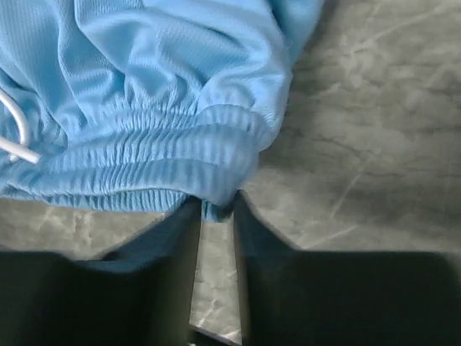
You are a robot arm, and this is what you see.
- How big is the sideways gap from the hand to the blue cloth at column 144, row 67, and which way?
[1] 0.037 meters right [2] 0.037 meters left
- [2]
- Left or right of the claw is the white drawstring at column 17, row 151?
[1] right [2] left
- [2]
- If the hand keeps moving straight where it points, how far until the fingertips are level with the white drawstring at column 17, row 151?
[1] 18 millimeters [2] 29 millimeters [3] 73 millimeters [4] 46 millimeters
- [4]
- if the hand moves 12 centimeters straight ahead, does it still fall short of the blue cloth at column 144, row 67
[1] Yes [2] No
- [2]
